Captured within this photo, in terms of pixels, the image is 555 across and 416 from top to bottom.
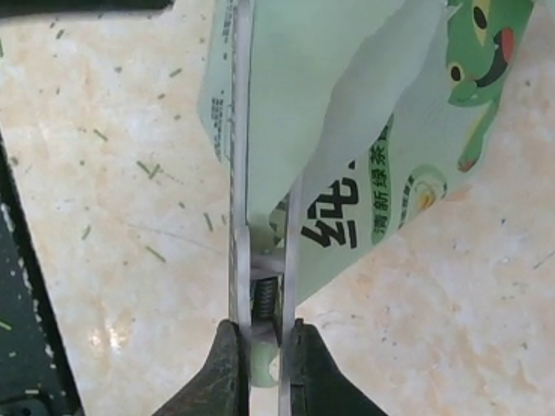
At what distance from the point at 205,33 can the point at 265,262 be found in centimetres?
26.7

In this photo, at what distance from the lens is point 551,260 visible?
1.232 ft

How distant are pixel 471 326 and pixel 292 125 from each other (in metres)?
0.292

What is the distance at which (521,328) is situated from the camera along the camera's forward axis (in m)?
0.382

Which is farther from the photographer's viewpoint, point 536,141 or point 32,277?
point 32,277

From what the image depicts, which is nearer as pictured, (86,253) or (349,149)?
(349,149)

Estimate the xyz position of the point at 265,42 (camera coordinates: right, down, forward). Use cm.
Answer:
(-0.3, -3.8, 13.9)

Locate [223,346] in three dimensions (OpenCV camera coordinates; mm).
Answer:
(-11, 28, 119)

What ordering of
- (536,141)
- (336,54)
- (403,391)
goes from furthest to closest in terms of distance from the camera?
(403,391)
(536,141)
(336,54)

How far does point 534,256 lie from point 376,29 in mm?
286

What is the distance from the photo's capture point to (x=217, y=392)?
95 millimetres

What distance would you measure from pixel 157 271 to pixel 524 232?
9.48 inches

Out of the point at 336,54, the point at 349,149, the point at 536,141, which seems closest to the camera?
the point at 336,54

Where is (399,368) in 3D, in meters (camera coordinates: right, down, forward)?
(0.083, 0.109, 0.390)

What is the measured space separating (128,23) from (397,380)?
28.9 cm

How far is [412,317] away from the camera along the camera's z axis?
0.386 m

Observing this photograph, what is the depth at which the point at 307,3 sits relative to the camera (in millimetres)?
138

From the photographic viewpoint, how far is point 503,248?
377mm

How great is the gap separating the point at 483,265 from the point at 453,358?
0.066 metres

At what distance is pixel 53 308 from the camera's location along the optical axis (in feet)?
1.333

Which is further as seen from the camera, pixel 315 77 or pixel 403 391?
pixel 403 391

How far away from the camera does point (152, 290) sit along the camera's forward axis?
39.4cm

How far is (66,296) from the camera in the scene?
1.304ft
